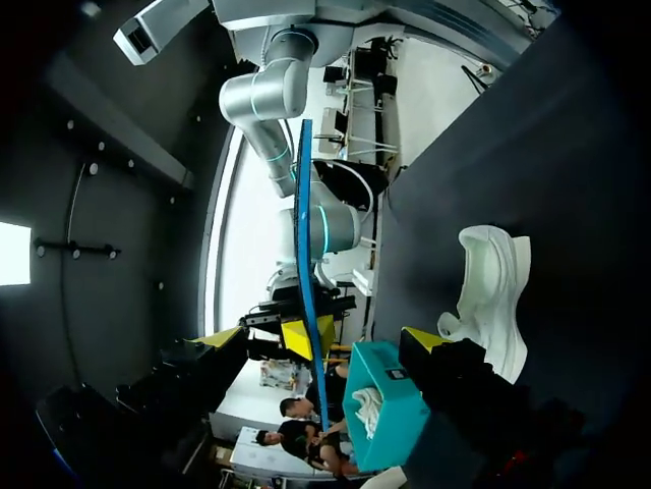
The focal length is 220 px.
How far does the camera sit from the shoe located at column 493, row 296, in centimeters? 20.7 cm
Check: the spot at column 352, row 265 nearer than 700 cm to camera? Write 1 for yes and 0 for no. 1
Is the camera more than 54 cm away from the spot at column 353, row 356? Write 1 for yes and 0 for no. 1
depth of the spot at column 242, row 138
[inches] 125.8 in
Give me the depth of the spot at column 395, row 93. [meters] 2.690 m
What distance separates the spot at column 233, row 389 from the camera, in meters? 3.053 m
